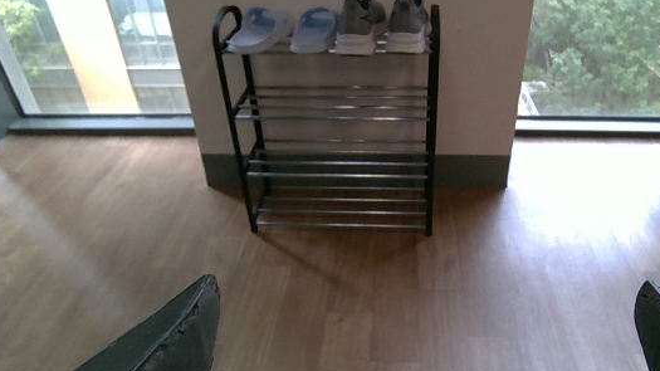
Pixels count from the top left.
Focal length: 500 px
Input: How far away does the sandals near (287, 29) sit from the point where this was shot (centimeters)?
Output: Seen from the camera, the sandals near (287, 29) lies at a depth of 122.8 cm.
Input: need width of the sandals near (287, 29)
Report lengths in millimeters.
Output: For the sandals near (287, 29), the width is 123 mm.
